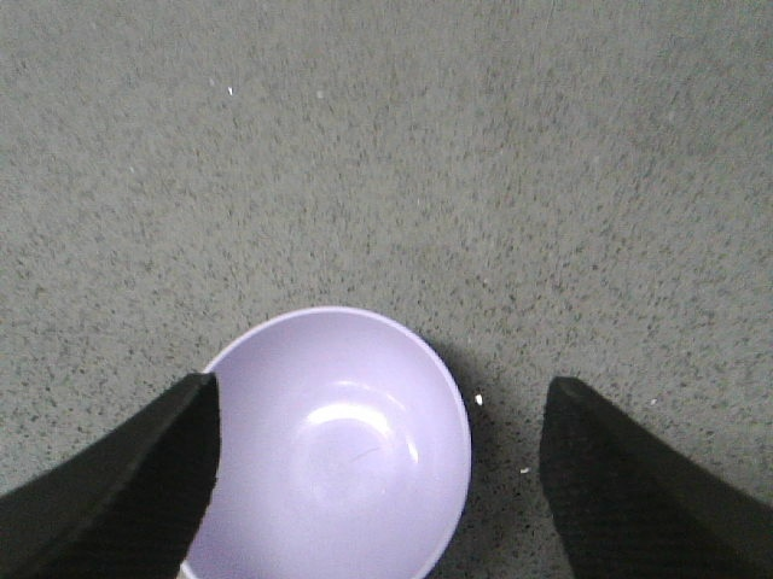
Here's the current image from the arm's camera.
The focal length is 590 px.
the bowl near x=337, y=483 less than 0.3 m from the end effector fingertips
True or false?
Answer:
true
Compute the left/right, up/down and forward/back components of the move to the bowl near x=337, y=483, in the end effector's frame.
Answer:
left: 0.021 m, down: 0.131 m, forward: 0.133 m
